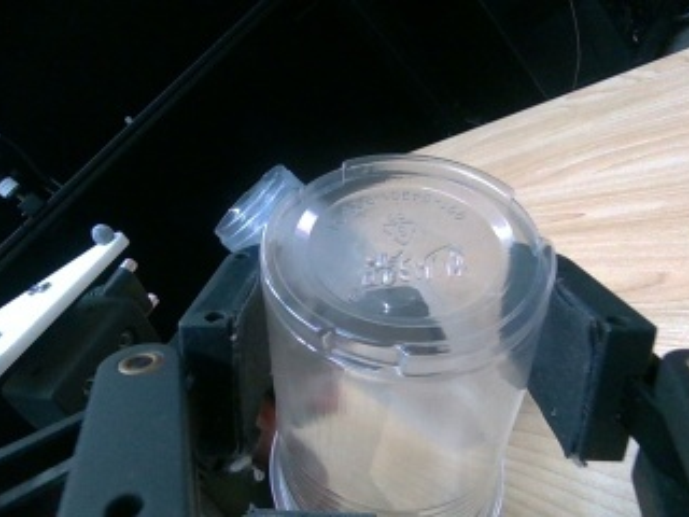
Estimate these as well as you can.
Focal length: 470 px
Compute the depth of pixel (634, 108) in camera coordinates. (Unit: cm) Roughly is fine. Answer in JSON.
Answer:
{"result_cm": 38}
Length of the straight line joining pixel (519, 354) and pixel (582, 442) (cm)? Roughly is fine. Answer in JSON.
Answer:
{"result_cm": 2}
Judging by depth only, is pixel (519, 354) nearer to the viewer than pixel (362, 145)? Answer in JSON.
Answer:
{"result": true}
